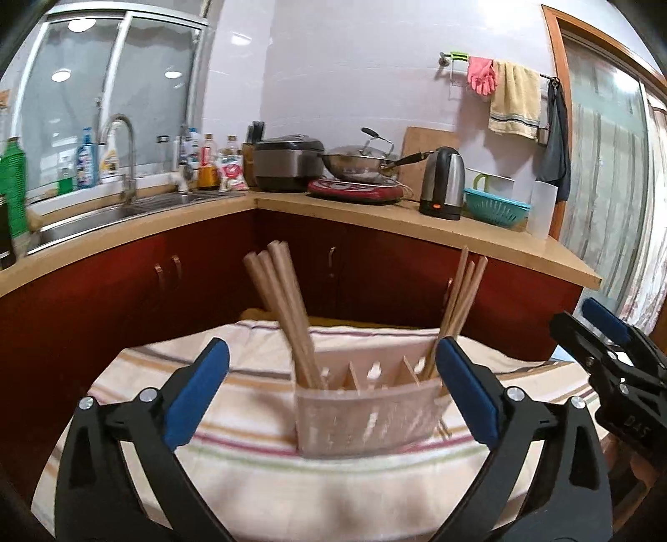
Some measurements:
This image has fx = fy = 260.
(1) From this vantage point, how far off is the holder near 367,413, in m?
Solution: 0.211
(2) What's the depth of the striped cloth near 250,480 in this frame, in m?
Solution: 0.211
(3) Given the spot at 325,405 and the spot at 450,277, return the one closer to the camera.
Solution: spot at 325,405
(4) Estimate the camera's range to the spot at 177,188. Give it in m.
Solution: 1.009
(5) Guess how far the spot at 342,161 is from the lens. Give it in m.
Solution: 0.866
(6) How far does the camera sit from the spot at 250,63, in m?
Solution: 1.155
